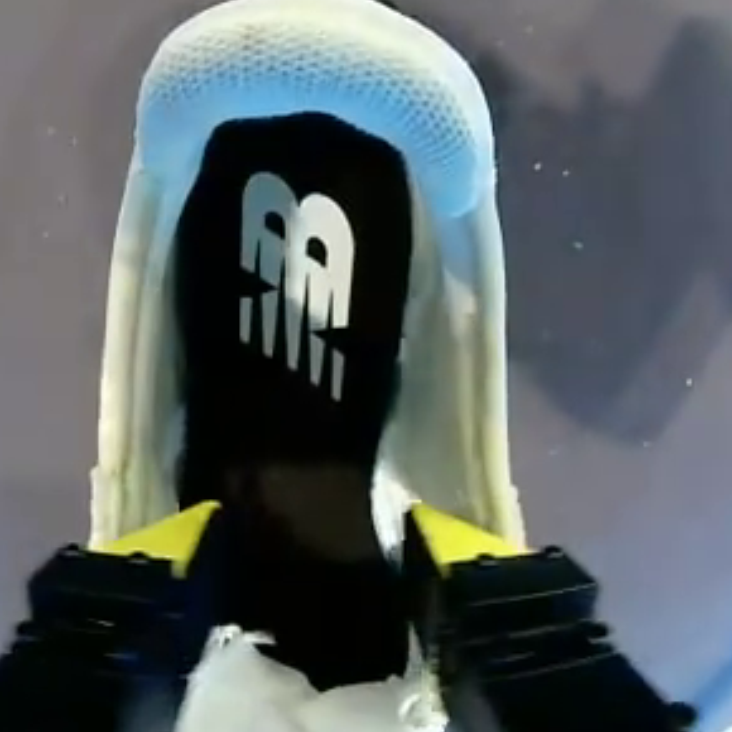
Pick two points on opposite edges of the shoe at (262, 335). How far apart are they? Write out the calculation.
Real size ≈ 7.2 cm
Endpoints: (107, 335), (503, 335)
Apparent size = 503 - 107 = 396 px
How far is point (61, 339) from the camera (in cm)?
17.4
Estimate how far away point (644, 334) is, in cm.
18.5
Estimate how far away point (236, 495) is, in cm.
14.4
